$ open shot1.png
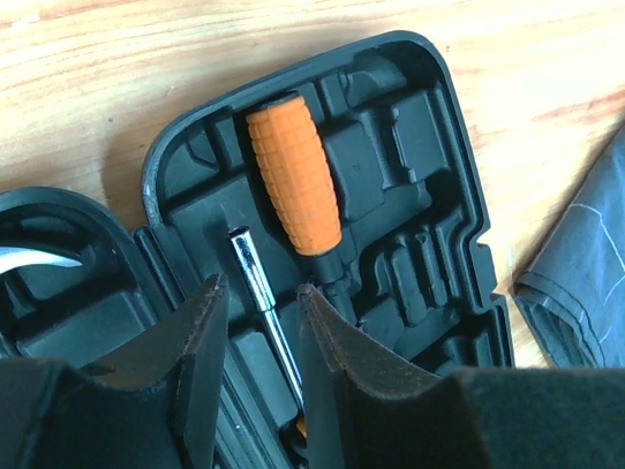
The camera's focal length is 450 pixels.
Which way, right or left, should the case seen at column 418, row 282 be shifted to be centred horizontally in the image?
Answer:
left
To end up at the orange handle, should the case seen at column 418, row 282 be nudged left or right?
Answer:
left
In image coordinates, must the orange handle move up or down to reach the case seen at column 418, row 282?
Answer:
down
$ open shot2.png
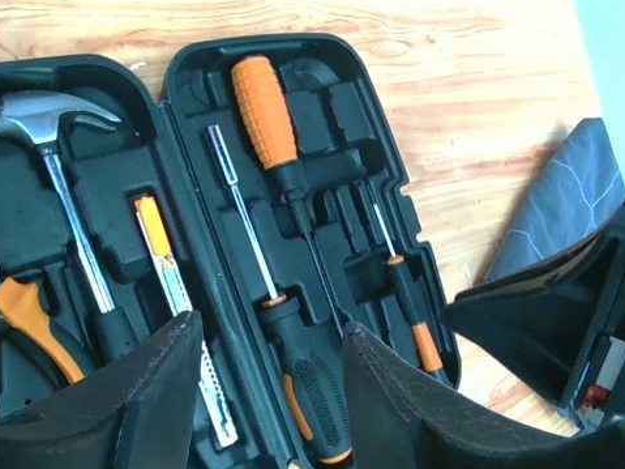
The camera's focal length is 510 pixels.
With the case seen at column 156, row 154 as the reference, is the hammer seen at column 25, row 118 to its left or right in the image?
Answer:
left
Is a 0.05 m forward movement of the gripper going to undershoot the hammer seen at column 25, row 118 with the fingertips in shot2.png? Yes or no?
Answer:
Yes
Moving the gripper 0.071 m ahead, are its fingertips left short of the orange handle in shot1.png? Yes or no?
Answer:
No
